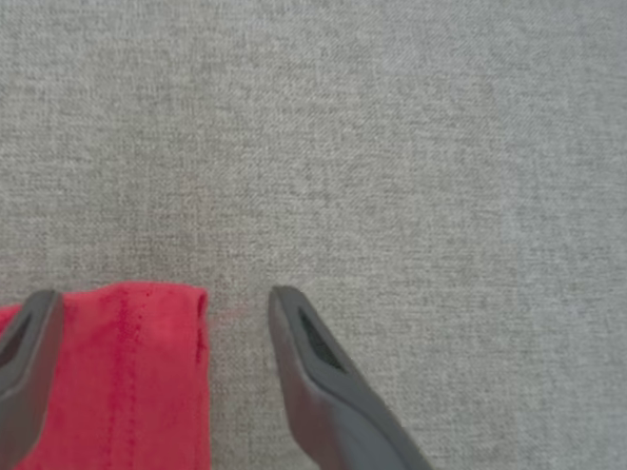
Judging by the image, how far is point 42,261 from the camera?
10.6 cm

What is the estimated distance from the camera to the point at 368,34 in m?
0.153

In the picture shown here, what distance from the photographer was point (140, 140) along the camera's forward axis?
0.400 feet

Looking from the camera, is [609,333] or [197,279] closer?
[197,279]

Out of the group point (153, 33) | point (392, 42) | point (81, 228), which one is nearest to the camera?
point (81, 228)

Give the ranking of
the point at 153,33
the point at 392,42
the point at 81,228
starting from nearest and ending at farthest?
the point at 81,228
the point at 153,33
the point at 392,42

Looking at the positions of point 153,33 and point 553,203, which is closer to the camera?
point 153,33

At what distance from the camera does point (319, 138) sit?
0.138m

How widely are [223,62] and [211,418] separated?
89 mm

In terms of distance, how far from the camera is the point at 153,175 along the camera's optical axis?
120 millimetres

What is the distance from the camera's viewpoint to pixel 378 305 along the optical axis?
0.130m

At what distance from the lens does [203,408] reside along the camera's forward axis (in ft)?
0.356

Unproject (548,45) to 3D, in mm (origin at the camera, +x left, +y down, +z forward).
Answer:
(-65, -54, 172)

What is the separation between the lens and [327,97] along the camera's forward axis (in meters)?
0.142

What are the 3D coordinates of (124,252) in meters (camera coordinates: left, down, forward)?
(0.043, 0.003, 0.113)

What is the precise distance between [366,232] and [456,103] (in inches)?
1.83

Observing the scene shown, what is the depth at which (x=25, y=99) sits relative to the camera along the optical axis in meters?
0.116

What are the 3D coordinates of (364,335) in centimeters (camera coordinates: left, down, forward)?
(-1.2, 2.4, 12.6)

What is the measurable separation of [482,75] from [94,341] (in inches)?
4.97

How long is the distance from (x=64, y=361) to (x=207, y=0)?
0.101 m

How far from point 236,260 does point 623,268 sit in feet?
0.342

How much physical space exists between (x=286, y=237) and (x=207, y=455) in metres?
0.054
